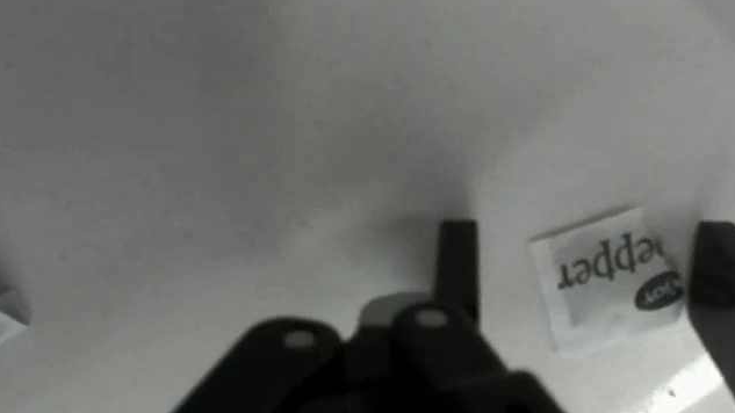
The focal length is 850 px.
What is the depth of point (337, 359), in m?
0.117
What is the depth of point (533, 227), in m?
0.168
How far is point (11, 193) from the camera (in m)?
0.161
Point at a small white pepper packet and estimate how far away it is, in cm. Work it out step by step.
Position in the image: (605, 288)
Edge pixels: (543, 300), (687, 253)
Apparent size = √((687 - 543)² + (300 - 253)²) = 151 px
Physical size ≈ 3.0 cm
Distance = focal length · physical size / apparent size = 850 · 3.0 / 151 = 16.9 cm
